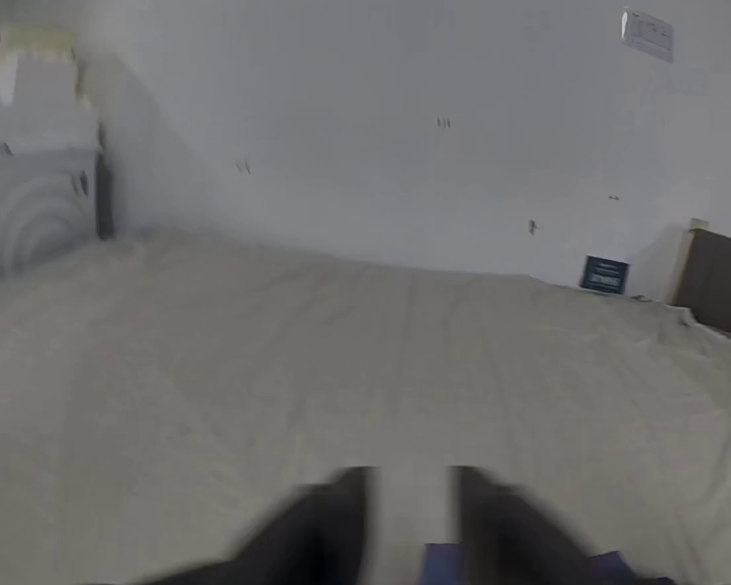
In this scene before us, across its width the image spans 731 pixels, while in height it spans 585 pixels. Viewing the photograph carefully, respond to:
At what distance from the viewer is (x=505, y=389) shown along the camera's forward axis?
506mm

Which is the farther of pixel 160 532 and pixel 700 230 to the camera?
pixel 700 230

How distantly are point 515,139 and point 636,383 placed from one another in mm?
828

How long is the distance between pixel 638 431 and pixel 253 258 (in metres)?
0.965

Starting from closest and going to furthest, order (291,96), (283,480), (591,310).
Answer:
1. (283,480)
2. (591,310)
3. (291,96)

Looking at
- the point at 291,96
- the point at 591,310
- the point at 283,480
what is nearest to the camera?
the point at 283,480

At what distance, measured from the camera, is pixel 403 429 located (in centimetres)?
41.3

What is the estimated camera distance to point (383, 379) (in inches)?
20.09

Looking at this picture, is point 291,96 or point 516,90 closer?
point 516,90

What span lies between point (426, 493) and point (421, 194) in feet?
3.186

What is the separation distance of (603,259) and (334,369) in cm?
106.0

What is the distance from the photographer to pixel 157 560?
0.219m

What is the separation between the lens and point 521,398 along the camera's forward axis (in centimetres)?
48.7

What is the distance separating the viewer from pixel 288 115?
1130mm

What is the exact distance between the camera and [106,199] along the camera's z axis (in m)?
1.316

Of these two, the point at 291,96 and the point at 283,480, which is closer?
the point at 283,480

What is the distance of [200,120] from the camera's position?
3.850 ft

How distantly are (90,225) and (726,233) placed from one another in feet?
7.926

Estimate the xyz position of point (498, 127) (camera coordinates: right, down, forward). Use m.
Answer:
(0.398, -0.520, 1.043)

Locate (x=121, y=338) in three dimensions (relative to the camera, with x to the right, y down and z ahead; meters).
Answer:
(-0.395, 0.069, 0.524)

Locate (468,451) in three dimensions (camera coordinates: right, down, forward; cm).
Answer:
(11.3, 17.9, 38.3)

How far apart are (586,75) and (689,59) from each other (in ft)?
1.522

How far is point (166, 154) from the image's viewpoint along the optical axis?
1226 millimetres
